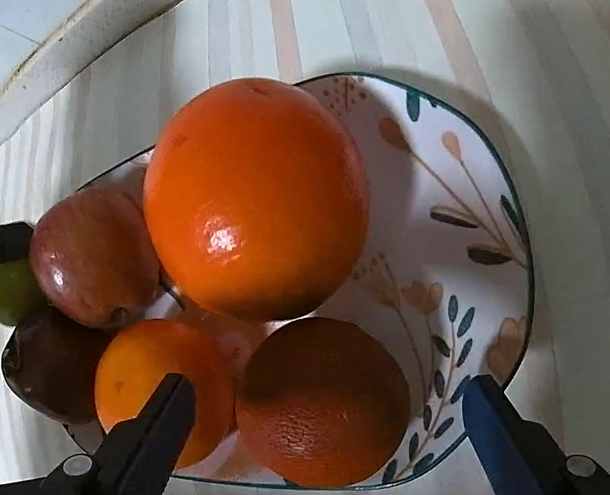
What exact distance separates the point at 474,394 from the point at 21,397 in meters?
0.205

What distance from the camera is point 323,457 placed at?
11.2 centimetres

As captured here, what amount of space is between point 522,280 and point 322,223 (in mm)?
64

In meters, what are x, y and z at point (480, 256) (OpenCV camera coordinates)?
(0.060, 0.003, 0.135)

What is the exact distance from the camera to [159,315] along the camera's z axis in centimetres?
20.6

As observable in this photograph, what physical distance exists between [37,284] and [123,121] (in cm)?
12.6

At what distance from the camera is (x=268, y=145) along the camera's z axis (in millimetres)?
109

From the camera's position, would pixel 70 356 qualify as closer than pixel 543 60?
No

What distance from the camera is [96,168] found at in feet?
0.865

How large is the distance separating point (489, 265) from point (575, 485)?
3.28 inches

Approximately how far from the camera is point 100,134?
26.9 cm

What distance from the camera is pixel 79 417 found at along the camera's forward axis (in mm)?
180

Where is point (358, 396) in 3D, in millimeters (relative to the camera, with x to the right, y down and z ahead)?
(15, 42, 112)

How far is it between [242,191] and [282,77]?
4.79 inches

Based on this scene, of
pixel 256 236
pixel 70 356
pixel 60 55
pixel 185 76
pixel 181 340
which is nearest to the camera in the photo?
pixel 256 236

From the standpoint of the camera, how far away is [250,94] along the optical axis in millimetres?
118

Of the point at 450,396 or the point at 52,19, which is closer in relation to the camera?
the point at 450,396

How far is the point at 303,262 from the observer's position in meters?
0.112

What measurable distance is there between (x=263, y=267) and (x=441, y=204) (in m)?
0.074

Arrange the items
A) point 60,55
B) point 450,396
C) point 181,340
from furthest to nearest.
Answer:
point 60,55
point 181,340
point 450,396

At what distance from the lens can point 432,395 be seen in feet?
0.445

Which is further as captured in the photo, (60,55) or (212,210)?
(60,55)

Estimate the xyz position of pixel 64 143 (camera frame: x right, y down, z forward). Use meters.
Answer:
(-0.193, -0.085, 0.292)
